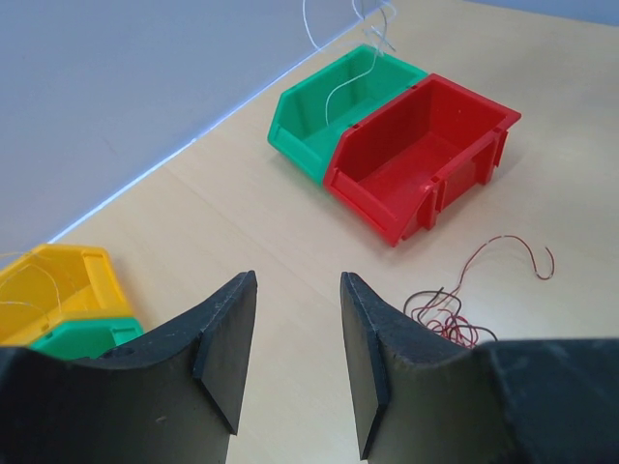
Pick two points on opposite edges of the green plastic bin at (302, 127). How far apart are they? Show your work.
Actual size ≈ 18.3 cm
Edges: (285, 155), (384, 53)
Size in pixels = √((384 − 285)² + (155 − 53)²) = 142 px
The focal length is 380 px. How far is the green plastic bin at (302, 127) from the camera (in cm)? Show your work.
Distance = focal length × actual size / size in pixels = 380 × 18.3 / 142 = 49.0 cm
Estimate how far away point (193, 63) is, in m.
0.542
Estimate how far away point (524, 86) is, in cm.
51.4
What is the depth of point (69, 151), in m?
0.486
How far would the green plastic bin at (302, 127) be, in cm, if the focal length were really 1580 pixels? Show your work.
Distance = focal length × actual size / size in pixels = 1580 × 18.3 / 142 = 203.6 cm
